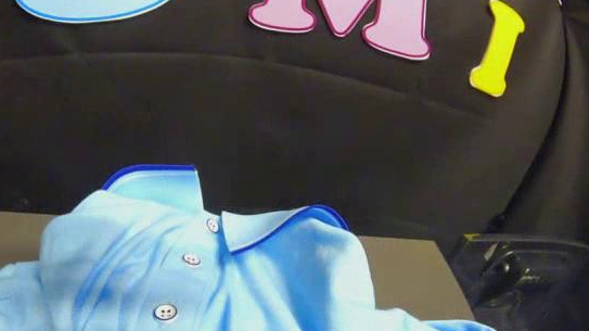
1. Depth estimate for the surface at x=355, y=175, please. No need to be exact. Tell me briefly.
Roughly 32 inches from the viewpoint.
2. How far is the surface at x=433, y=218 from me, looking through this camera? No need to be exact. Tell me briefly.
It's about 38 inches away.
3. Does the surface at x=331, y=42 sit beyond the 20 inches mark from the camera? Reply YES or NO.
YES.
